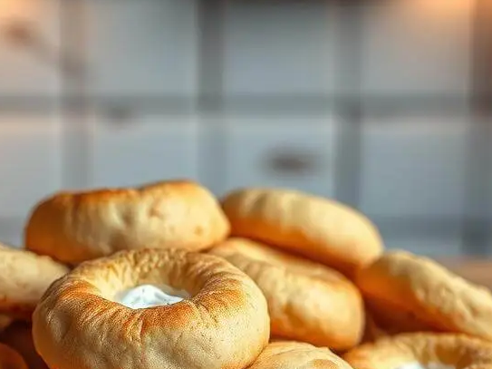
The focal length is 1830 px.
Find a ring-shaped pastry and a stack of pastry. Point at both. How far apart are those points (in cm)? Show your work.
Ring-shaped pastry: pixel (156, 325), depth ≈ 58.5 cm
Stack of pastry: pixel (167, 353), depth ≈ 58.4 cm
Difference in the image plane ≈ 1.0 cm
Depth difference = 58.5 - 58.4 = 0.1 cm
Distance = √(difference in the image plane² + depth difference²) = √(1.0² + 0.1²) = 1.0 cm
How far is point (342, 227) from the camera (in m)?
0.712
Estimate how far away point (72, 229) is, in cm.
67.5
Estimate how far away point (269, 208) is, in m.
0.710
